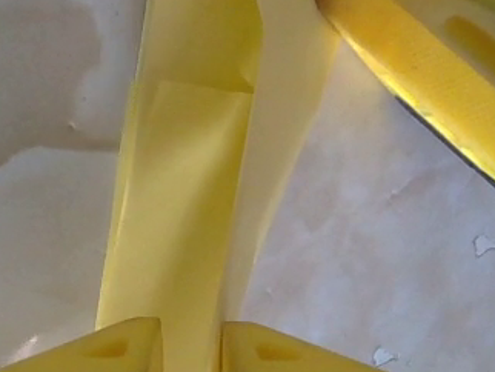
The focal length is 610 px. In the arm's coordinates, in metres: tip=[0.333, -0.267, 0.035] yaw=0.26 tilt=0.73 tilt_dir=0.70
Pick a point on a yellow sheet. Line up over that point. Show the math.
Yellow sheet: at (237, 46)
Going straight down, the gripper lands at: (126, 306)
Error right in the image ≈ 0.024 m
Error up in the image ≈ 0.046 m
Image right, in the arm's axes = (cos(yaw), sin(yaw)) = (cos(0.26), sin(0.26)) = (0.966, 0.257)
Image up, in the arm's axes = (-sin(yaw), cos(yaw)) = (-0.257, 0.966)
Move = error right · image right + error up · image up = 0.024 · (0.966, 0.257) + 0.046 · (-0.257, 0.966) = (0.011, 0.051) m
Goal = tip + move = (0.333, -0.267) + (0.011, 0.051) = (0.344, -0.216) m
Length of the move = √(0.011² + 0.051²) = 0.052 m
Lined up before the move (within 0.02 m)? 0.052 ≥ 0.02, so no
